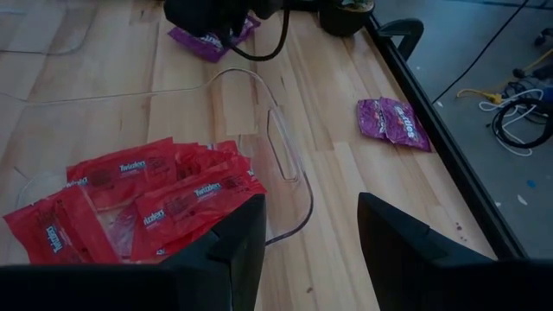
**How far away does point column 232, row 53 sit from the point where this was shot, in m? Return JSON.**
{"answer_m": 0.45}

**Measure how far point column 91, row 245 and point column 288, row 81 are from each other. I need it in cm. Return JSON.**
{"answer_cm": 32}

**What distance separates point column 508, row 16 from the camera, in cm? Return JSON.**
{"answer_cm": 298}

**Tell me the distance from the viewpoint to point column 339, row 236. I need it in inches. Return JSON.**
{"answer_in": 12}

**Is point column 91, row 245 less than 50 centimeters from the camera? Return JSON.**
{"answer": true}

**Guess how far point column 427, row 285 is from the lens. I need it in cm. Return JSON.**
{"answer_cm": 6}

